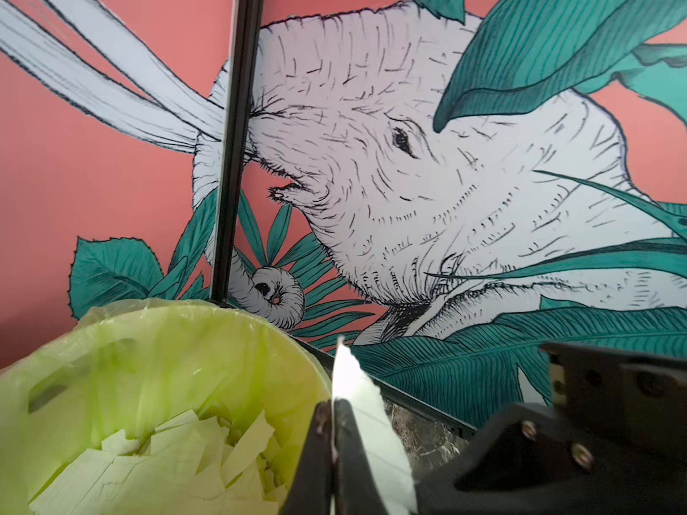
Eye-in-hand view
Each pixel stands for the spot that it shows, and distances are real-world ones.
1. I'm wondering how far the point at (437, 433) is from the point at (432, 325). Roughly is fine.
21 cm
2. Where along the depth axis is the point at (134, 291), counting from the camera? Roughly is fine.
49 cm
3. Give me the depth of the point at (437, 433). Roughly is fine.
62 cm
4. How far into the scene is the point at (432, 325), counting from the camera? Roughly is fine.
63 cm
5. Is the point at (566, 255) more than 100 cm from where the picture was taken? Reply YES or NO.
NO
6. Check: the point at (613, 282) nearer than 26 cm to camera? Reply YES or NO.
NO
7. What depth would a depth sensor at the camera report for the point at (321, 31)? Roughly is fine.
47 cm
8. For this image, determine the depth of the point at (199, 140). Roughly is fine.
51 cm
